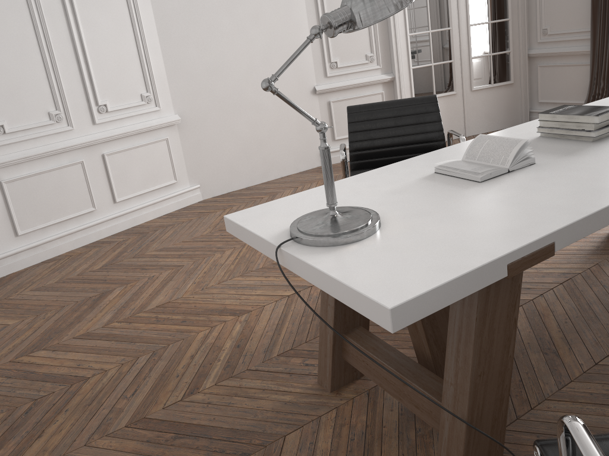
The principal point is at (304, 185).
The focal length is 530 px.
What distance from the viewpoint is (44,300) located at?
3.20 metres

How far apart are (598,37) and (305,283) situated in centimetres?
401

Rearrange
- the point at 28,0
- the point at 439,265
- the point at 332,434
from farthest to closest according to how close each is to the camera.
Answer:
1. the point at 28,0
2. the point at 332,434
3. the point at 439,265

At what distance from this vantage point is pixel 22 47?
12.0ft

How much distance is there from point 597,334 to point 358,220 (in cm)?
128

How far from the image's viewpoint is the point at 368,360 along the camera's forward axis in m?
1.85

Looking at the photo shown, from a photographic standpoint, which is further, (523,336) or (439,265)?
(523,336)

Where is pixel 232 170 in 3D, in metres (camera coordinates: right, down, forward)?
(-0.68, -0.14, 4.95)

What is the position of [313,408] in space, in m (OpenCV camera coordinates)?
(0.03, 0.82, 1.93)

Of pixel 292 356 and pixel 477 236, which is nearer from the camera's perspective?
pixel 477 236

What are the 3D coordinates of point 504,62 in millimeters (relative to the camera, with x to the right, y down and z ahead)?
(2161, -1332, 5694)

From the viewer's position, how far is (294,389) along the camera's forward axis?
80.6 inches

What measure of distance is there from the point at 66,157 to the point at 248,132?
1651 mm

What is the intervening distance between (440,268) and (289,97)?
160 inches

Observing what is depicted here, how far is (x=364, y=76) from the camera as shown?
5.37m

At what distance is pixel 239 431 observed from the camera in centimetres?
187

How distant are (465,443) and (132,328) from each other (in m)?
1.84

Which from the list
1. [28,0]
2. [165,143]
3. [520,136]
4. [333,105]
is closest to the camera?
[520,136]

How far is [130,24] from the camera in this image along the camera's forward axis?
4.22m

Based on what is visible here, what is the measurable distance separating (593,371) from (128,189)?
11.6 feet

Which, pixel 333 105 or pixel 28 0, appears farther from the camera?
pixel 333 105

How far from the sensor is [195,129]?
4.70m

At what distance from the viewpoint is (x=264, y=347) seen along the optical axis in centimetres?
236
